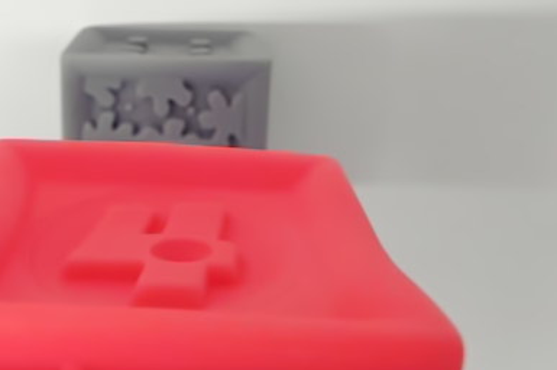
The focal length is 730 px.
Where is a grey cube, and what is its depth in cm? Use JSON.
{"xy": [139, 83], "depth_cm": 18.9}
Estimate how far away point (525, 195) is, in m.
0.250
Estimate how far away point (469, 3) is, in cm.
23.2
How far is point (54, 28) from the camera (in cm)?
23.5
